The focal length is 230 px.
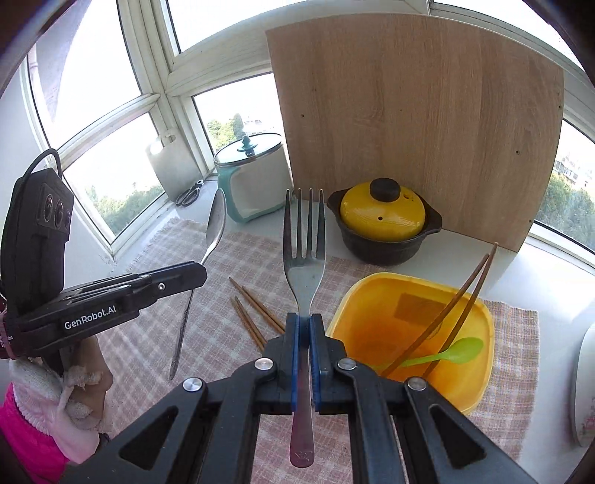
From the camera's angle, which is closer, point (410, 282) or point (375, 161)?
point (410, 282)

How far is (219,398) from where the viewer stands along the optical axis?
2.53 inches

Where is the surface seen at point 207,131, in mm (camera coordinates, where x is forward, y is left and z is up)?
(654, 315, 438)

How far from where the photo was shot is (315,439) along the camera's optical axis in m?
0.220

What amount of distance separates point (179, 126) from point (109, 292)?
2.480ft

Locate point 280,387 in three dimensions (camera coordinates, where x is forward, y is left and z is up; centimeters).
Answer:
(7.1, 0.6, -4.5)

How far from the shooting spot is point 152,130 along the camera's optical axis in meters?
0.569

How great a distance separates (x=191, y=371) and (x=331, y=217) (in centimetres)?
40.3

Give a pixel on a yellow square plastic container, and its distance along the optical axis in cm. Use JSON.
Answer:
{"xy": [479, 309], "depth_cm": 15.7}

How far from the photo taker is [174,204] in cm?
68.4

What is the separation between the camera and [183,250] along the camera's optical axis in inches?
19.76

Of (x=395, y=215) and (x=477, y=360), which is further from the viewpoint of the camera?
(x=395, y=215)

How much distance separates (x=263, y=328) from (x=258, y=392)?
281 mm

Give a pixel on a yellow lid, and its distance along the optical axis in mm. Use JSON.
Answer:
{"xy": [383, 220], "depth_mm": 318}

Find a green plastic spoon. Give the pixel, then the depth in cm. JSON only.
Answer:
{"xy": [459, 348], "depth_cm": 16.7}

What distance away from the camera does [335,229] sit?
0.457m

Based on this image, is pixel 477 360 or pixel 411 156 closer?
pixel 477 360

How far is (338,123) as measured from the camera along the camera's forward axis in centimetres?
37.0

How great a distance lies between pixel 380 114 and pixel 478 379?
0.399 m

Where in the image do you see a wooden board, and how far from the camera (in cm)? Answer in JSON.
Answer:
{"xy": [427, 111], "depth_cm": 27.4}

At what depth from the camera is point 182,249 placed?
0.506m
